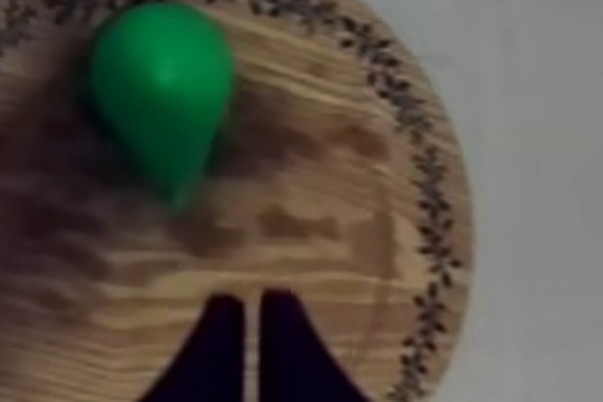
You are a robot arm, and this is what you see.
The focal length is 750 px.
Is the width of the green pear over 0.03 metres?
yes
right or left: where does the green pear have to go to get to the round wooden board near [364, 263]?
right
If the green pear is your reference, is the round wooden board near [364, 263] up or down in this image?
down
